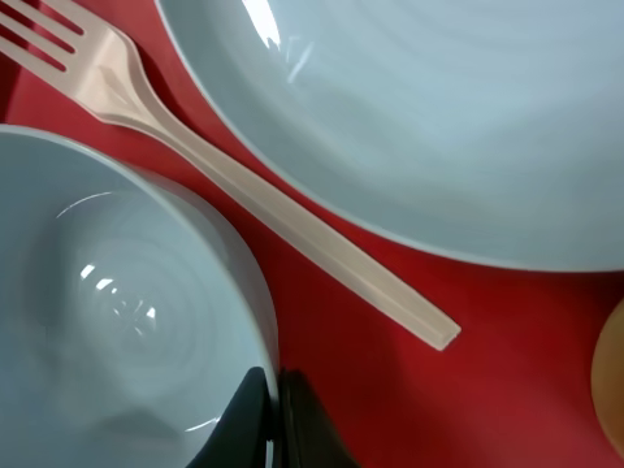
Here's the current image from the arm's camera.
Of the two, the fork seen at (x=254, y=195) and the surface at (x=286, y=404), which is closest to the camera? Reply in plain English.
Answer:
Looks like the surface at (x=286, y=404).
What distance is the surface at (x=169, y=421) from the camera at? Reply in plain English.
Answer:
Maybe 0.133 metres.
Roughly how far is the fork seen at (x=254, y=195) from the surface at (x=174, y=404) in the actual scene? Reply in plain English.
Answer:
Just about 0.072 metres.
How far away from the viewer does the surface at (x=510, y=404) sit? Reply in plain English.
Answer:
Somewhere near 0.119 metres.
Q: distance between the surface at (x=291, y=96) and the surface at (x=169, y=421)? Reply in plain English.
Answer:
Around 0.107 metres.
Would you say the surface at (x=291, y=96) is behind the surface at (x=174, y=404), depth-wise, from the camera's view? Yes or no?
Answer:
No
